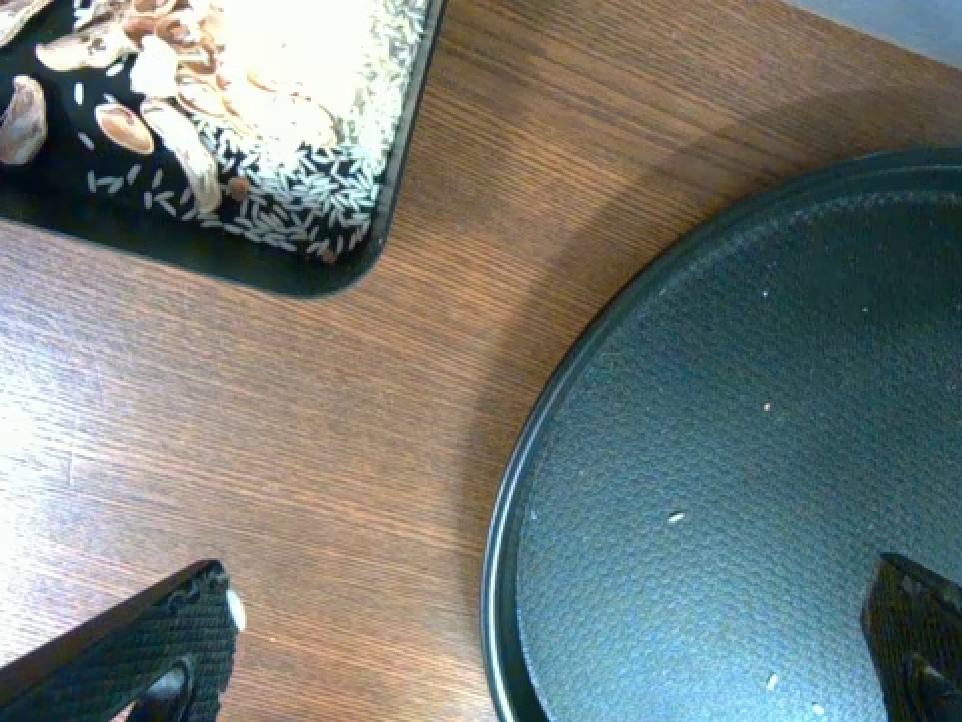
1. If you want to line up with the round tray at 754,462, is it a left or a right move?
Going by the photo, right.
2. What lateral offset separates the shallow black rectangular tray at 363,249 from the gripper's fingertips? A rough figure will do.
Just about 7 centimeters to the left.
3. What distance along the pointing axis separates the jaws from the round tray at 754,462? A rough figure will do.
16 centimeters from the fingertips.
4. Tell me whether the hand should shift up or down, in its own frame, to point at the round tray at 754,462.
It's down.
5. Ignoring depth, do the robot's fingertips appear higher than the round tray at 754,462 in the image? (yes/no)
No.
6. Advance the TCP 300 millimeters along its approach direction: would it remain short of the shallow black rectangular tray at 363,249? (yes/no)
no
